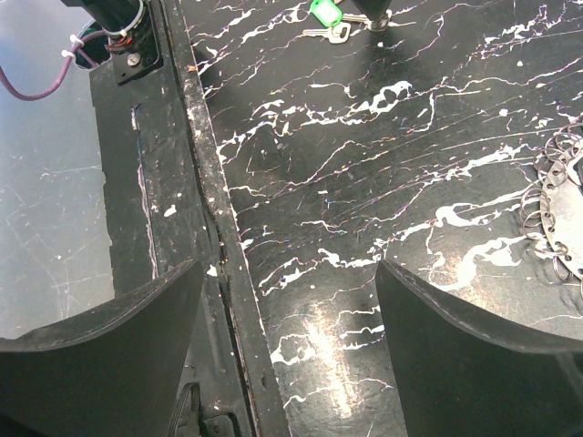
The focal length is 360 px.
Q1. What's the range from the camera to the surface at (441, 147)?
A. 0.206 m
B. 0.307 m
A1. B

Q2. Pick the nearer of the surface at (500, 106) and the surface at (118, 204).
A. the surface at (500, 106)
B. the surface at (118, 204)
A2. A

Q3. what is distance of the surface at (355, 293) to the camera
A. 0.139 m
B. 0.296 m
A3. B

Q4. Who's farther from the camera here, the surface at (388, 92) or the surface at (161, 91)?
A. the surface at (161, 91)
B. the surface at (388, 92)
A4. A

Q5. I'd like the distance from the camera to the surface at (114, 347).
A. 0.042 m
B. 0.077 m
C. 0.256 m
D. 0.140 m
A5. B

Q6. How far is it from the surface at (441, 147) over to the surface at (118, 204)?
A. 0.781 m
B. 0.229 m
C. 0.345 m
D. 0.519 m
A6. C

